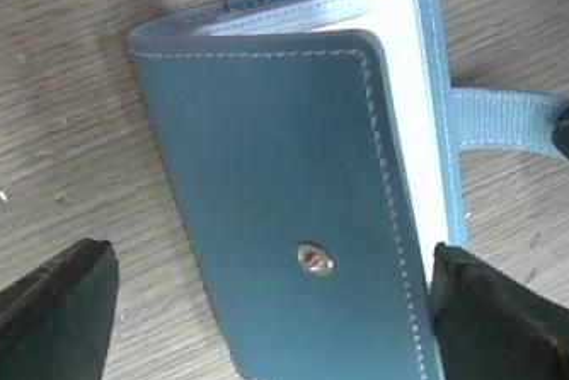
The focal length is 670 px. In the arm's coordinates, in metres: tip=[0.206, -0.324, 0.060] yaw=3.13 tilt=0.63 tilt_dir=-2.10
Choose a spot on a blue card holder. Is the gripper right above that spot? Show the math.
Blue card holder: at (281, 138)
Going straight down, the gripper lands at: (247, 227)
Gap right in the picture ≈ 0.003 m
Gap up in the picture ≈ 0.027 m
Picture right, in the arm's axes = (cos(yaw), sin(yaw)) = (cos(3.13), sin(3.13)) = (-1.000, 0.012)
Picture up, in the arm's axes = (-sin(yaw), cos(yaw)) = (-0.012, -1.000)
Move = gap right × picture right + gap up × picture up = 0.003 × (-1.000, 0.012) + 0.027 × (-0.012, -1.000) = (-0.003, -0.027) m
Goal = tip + move = (0.206, -0.324) + (-0.003, -0.027) = (0.203, -0.351) m
Distance to move = √((-0.003)² + (-0.027)²) = 0.027 m
Lined up (within 0.02 m)? 0.027 ≥ 0.02, so no
